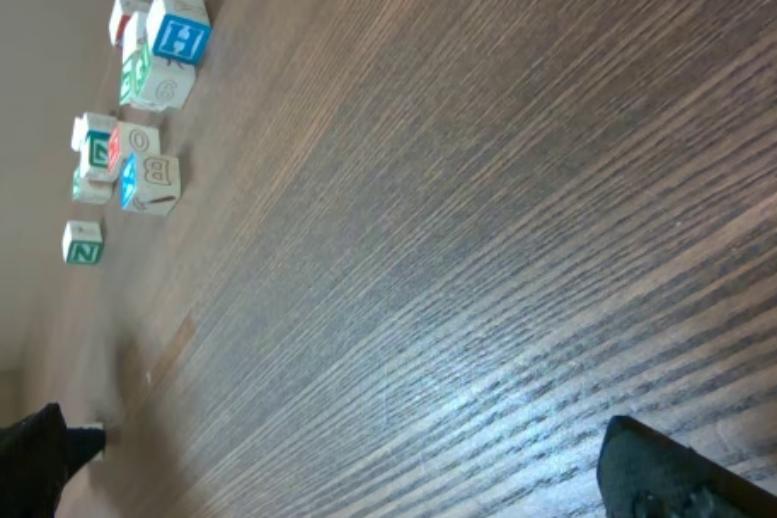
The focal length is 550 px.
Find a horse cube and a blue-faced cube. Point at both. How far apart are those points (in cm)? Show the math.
Horse cube: pixel (147, 183), depth ≈ 34.6 cm
Blue-faced cube: pixel (178, 21), depth ≈ 33.1 cm
Offset in the image plane ≈ 9.9 cm
Depth offset = 34.6 - 33.1 = 1.5 cm
Total distance = √(offset in the image plane² + depth offset²) = √(9.9² + 1.5²) = 10.0 cm
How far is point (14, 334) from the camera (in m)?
0.943
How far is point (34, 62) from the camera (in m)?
0.569
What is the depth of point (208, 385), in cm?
29.7
